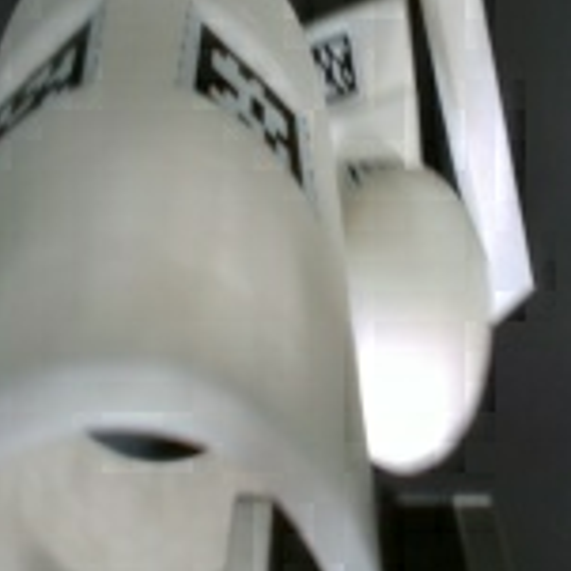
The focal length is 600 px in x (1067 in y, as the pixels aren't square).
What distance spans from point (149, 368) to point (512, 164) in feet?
0.912

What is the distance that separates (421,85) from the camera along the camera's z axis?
31.9 cm

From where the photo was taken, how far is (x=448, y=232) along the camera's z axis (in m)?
0.194

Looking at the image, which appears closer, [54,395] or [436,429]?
[54,395]

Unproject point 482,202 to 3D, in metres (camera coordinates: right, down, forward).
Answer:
(0.103, -0.024, 0.307)

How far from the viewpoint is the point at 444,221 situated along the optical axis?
0.641ft

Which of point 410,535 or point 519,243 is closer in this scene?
point 410,535

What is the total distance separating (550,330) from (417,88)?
0.125m

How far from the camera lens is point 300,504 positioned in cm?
7.1

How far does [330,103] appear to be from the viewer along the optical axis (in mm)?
290

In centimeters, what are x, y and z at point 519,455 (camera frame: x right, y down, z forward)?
(14.9, 6.1, 37.7)

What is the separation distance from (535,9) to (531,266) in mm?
86

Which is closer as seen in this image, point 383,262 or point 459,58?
point 383,262

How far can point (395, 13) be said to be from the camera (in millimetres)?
296

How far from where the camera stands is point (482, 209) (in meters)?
0.308

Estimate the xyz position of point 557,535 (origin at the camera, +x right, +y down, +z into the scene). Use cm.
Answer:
(18.0, 9.3, 39.4)

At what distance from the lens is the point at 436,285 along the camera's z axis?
19.0cm

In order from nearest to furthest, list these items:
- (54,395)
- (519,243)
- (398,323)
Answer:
1. (54,395)
2. (398,323)
3. (519,243)

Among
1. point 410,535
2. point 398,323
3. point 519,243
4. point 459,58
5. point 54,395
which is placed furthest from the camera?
point 519,243

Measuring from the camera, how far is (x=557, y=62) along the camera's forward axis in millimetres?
324

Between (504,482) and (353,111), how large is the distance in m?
0.185

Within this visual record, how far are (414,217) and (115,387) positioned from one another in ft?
0.477

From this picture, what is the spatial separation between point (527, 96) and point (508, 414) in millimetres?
113
